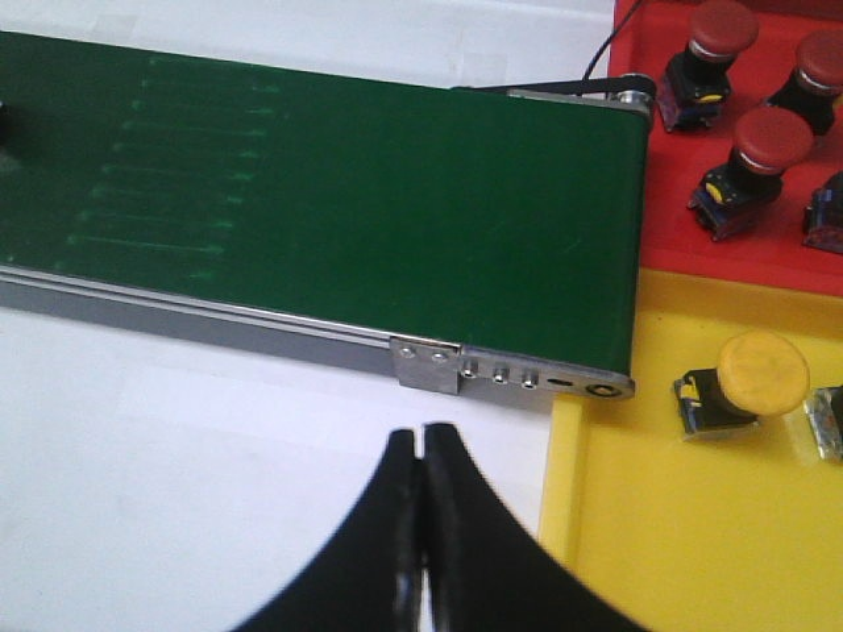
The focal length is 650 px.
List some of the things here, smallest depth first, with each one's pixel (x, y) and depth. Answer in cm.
- yellow push button: [761, 373], 28.2 cm
- yellow tray: [742, 533], 32.5 cm
- red push button: [772, 140], 32.8 cm
- green conveyor belt: [462, 216], 32.9 cm
- red push button: [819, 54], 35.2 cm
- red tray: [772, 253], 38.6 cm

